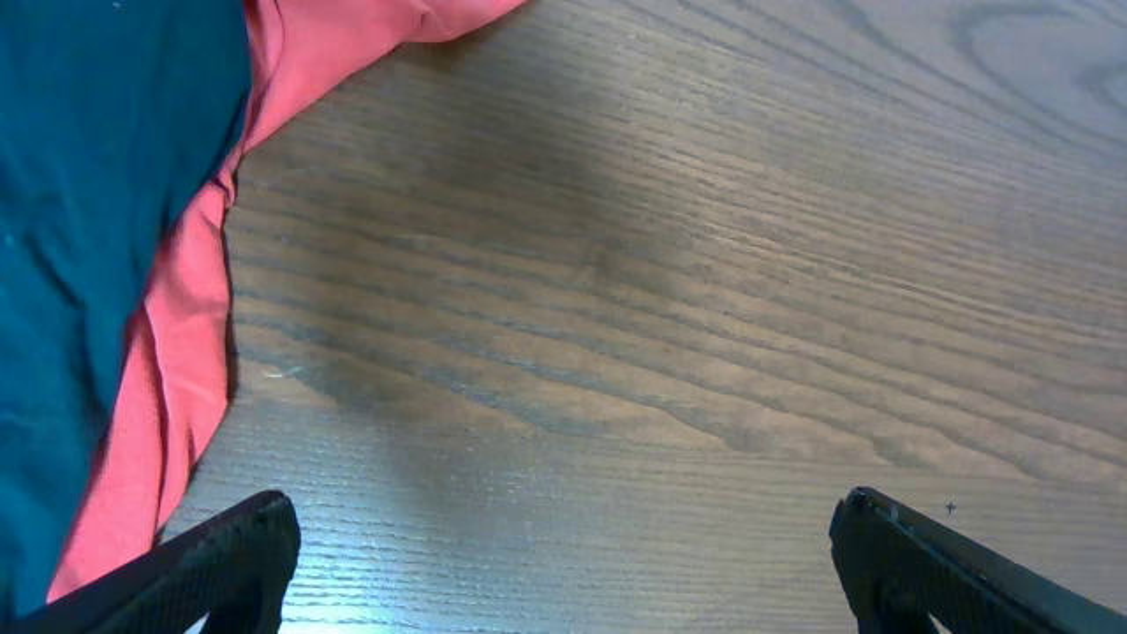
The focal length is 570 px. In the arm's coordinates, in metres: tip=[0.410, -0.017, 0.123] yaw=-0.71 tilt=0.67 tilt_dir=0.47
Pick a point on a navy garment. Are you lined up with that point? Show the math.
Navy garment: at (124, 69)
Where the gripper would land, going straight down: (464, 457)
Offset right in the picture ≈ -0.112 m
Offset up in the picture ≈ 0.119 m
Picture right, in the arm's axes = (cos(yaw), sin(yaw)) = (cos(-0.71), sin(-0.71)) = (0.758, -0.652)
Picture up, in the arm's axes = (-sin(yaw), cos(yaw)) = (0.652, 0.758)
Move = offset right × picture right + offset up × picture up = -0.112 × (0.758, -0.652) + 0.119 × (0.652, 0.758) = (-0.007, 0.163) m
New position = tip + move = (0.410, -0.017) + (-0.007, 0.163) = (0.403, 0.146) m
Distance to move = √((-0.007)² + 0.163²) = 0.163 m
Lined up (within 0.02 m)? 0.163 ≥ 0.02, so no
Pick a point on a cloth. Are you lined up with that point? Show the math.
Cloth: at (319, 37)
Where the gripper would land, going straight down: (464, 457)
Offset right in the picture ≈ -0.061 m
Offset up in the picture ≈ 0.154 m
Picture right, in the arm's axes = (cos(yaw), sin(yaw)) = (cos(-0.71), sin(-0.71)) = (0.758, -0.652)
Picture up, in the arm's axes = (-sin(yaw), cos(yaw)) = (0.652, 0.758)
Move = offset right × picture right + offset up × picture up = -0.061 × (0.758, -0.652) + 0.154 × (0.652, 0.758) = (0.054, 0.157) m
New position = tip + move = (0.410, -0.017) + (0.054, 0.157) = (0.464, 0.140) m
Distance to move = √(0.054² + 0.157²) = 0.166 m
Lined up (within 0.02 m)? 0.166 ≥ 0.02, so no
